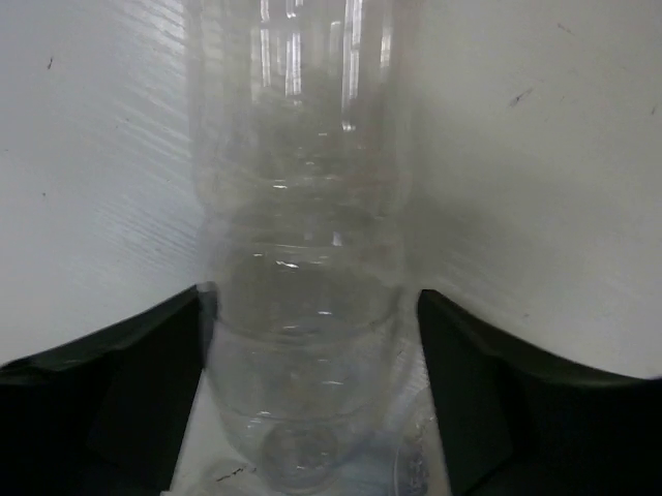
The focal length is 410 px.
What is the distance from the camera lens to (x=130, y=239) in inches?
6.21

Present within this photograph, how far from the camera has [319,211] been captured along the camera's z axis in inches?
5.95

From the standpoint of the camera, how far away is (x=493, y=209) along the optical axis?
0.155 meters

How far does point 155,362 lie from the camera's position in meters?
0.101

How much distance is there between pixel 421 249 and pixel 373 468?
0.345ft

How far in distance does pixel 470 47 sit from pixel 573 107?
0.044 meters

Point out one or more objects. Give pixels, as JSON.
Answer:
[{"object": "clear bottle", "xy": [300, 155]}]

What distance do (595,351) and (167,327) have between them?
0.562 feet

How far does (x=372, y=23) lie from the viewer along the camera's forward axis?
137 mm

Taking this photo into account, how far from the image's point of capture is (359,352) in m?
0.166

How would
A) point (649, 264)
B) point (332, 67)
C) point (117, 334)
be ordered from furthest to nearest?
point (649, 264) > point (332, 67) > point (117, 334)

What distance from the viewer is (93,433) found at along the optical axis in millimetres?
75

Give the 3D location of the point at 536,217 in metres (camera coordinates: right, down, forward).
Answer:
(0.079, -0.013, 0.156)

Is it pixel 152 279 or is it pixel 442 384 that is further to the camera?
pixel 152 279

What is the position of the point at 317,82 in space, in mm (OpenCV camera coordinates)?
(-5, -60, 142)

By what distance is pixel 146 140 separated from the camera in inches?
5.80

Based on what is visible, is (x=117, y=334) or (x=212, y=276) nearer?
(x=117, y=334)

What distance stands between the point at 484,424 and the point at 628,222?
0.121 metres
